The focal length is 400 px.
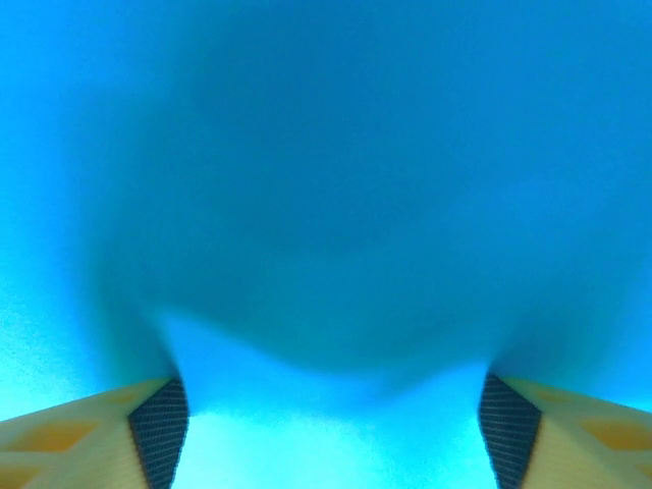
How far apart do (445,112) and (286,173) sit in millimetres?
29

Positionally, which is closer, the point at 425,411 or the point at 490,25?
the point at 490,25

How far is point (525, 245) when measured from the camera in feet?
0.255

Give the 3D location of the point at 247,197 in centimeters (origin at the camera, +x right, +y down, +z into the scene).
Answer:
(-1.5, -0.9, 7.4)

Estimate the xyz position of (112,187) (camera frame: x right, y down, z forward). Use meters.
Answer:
(-0.039, -0.011, 0.073)

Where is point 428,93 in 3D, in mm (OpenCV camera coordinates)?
(17, -26, 66)

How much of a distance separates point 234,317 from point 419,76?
5.9 cm

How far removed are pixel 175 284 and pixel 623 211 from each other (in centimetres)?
8.9

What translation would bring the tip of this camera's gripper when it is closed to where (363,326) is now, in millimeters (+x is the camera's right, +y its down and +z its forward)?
(6, -18, -7)

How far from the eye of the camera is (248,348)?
0.089 m

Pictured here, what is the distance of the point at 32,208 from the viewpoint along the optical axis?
74 mm

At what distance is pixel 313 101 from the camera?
0.066 metres

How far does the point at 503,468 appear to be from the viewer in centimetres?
8.2

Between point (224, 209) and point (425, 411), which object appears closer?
point (224, 209)

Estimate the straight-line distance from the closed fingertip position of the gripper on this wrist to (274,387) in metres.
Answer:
0.014

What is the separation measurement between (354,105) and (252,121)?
0.057 ft

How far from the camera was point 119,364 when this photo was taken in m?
0.090

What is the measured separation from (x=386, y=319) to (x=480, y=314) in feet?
0.066

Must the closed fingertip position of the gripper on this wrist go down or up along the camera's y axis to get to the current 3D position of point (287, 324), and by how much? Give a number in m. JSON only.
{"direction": "up", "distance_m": 0.018}

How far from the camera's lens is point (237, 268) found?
0.080 m

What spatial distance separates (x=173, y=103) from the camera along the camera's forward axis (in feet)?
0.218

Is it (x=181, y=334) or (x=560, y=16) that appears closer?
(x=560, y=16)

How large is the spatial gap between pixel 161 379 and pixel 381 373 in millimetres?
49

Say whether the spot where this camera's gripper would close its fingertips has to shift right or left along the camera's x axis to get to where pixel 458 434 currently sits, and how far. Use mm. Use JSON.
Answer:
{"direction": "right", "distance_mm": 32}

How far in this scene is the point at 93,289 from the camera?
0.082m
